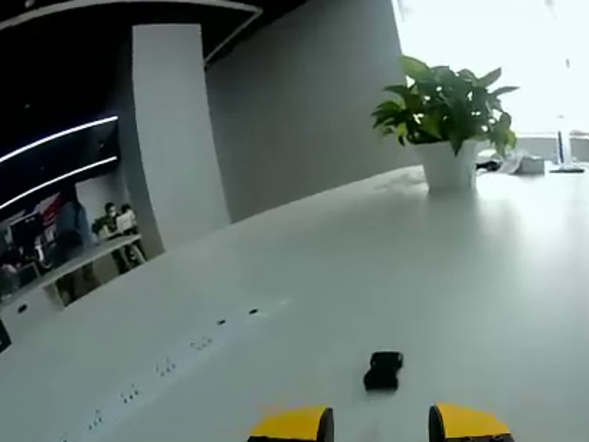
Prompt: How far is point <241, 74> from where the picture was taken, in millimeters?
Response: 2913mm

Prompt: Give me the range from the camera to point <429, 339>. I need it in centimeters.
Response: 18.5cm

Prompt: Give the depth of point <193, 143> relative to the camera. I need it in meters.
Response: 2.422m

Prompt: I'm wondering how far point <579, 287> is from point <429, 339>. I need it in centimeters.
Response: 15.1cm

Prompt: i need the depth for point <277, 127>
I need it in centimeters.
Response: 276.4cm

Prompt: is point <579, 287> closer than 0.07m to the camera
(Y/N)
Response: N

